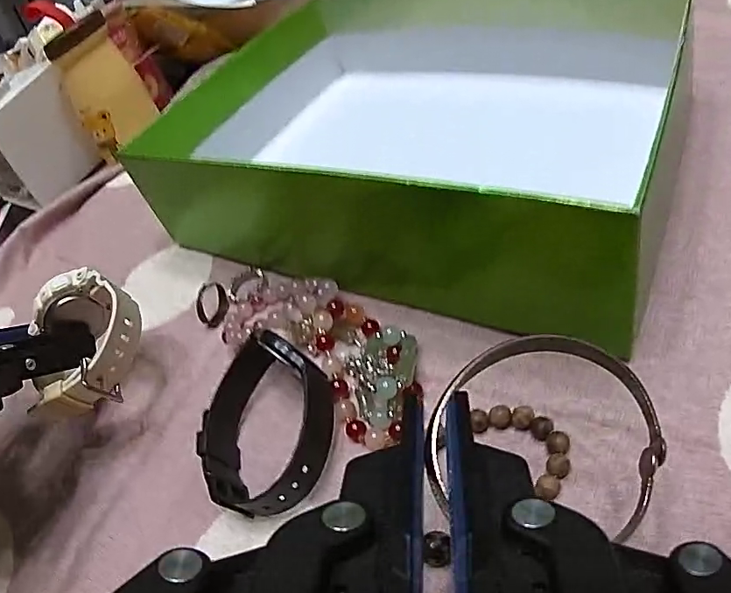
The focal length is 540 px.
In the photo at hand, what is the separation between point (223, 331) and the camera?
0.247m

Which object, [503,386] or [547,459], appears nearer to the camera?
[547,459]

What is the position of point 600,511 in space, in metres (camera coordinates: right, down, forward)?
(0.073, 0.070, 0.151)

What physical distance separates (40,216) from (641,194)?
0.457 meters

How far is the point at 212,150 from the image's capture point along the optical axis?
0.335 metres

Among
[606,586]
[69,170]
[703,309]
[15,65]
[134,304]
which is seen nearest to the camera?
[606,586]

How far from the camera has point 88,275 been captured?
0.739 ft

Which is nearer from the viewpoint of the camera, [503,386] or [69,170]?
[503,386]

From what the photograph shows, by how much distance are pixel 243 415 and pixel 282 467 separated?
3.4 cm

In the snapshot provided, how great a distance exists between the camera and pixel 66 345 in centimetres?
22.4

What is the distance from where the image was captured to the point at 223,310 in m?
0.272

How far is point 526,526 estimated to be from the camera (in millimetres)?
76

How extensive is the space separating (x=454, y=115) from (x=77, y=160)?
377 millimetres

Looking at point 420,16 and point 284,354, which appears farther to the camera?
point 420,16

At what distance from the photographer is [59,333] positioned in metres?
0.226

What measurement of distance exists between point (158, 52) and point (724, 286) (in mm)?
548

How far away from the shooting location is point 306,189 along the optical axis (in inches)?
7.90

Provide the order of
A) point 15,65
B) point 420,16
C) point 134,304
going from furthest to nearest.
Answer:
point 15,65
point 420,16
point 134,304

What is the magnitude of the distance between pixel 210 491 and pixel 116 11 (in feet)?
1.584

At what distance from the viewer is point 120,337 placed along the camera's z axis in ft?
0.711

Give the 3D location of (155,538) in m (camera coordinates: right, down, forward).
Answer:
(-0.090, 0.101, 0.198)

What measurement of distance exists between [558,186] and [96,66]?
0.389m

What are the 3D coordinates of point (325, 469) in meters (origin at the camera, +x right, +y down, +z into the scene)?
(-0.016, 0.065, 0.196)
